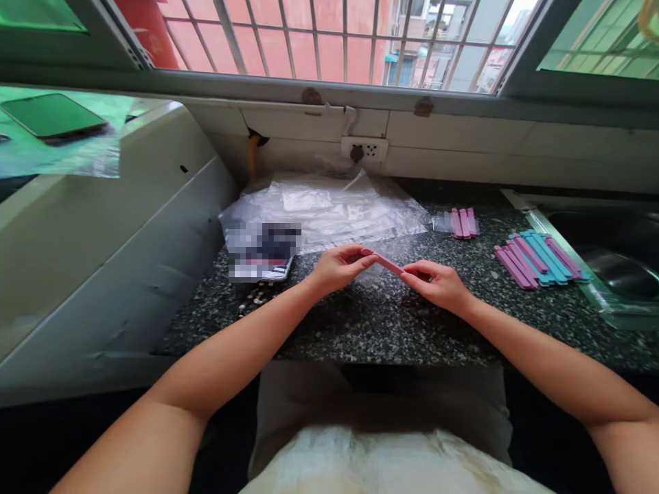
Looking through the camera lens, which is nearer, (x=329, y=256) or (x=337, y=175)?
(x=329, y=256)

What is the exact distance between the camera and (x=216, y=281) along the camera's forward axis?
1.294 feet

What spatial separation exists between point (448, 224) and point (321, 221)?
0.28 metres

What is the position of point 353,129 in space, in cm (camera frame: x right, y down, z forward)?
(5.9, -37.3, 51.2)

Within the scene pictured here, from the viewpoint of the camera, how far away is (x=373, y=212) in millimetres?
486

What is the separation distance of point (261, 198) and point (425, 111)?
1.454 ft

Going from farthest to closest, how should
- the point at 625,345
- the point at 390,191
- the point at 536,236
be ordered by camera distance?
the point at 390,191, the point at 536,236, the point at 625,345

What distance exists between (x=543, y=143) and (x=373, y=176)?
432 millimetres

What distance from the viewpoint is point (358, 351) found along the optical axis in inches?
11.43

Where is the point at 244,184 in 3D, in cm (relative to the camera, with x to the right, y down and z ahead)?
(-21.8, -21.9, 61.7)

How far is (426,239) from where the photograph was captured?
430 millimetres

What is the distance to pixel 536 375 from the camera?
0.22m

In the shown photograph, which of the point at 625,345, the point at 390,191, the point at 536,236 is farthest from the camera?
the point at 390,191

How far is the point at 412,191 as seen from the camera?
55.9cm

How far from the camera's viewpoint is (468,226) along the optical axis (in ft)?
1.41

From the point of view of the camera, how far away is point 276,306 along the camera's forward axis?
0.916ft

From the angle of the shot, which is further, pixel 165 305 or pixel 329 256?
pixel 165 305

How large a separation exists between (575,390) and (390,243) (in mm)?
349

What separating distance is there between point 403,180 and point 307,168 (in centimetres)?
27.3

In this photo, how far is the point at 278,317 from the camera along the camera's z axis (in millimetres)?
266

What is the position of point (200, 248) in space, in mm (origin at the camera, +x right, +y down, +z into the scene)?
(-249, 3, 478)

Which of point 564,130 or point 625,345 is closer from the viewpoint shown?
point 625,345

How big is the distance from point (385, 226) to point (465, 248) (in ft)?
0.58
